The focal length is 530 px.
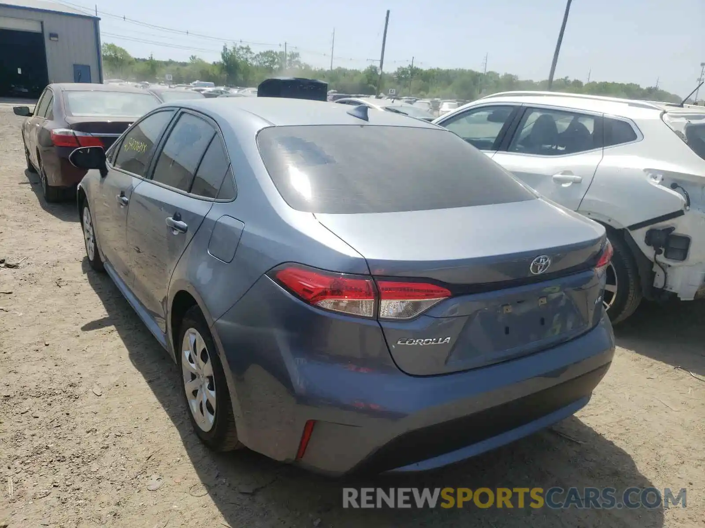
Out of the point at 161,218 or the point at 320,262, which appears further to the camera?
the point at 161,218

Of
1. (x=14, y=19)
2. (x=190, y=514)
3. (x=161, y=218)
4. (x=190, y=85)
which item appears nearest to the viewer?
(x=190, y=514)

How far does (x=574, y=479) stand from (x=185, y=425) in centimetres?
195

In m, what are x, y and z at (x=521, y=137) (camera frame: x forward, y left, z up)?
(4.88, -1.55, 1.16)

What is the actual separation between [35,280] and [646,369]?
484cm

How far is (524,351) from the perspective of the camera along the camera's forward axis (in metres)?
2.04

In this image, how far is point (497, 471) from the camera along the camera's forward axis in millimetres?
2547

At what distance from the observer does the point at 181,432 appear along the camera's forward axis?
2732 mm

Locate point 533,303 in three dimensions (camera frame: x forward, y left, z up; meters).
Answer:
(2.04, -0.69, -0.15)

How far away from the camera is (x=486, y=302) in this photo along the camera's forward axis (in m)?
1.91

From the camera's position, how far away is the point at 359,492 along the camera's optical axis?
236 cm

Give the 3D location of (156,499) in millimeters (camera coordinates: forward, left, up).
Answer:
(2291, 843, -1013)

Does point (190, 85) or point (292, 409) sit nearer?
point (292, 409)

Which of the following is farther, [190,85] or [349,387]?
[190,85]

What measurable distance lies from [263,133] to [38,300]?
9.17 feet

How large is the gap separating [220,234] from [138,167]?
5.01 ft

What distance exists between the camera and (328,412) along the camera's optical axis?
184cm

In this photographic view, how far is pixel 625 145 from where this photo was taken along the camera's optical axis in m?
4.04

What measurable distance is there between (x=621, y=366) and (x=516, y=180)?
1.70m

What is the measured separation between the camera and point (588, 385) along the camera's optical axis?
2.34m

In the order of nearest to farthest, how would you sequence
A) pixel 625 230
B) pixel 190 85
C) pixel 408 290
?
pixel 408 290, pixel 625 230, pixel 190 85

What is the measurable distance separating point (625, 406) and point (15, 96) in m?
35.8

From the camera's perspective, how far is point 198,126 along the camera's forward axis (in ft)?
9.56
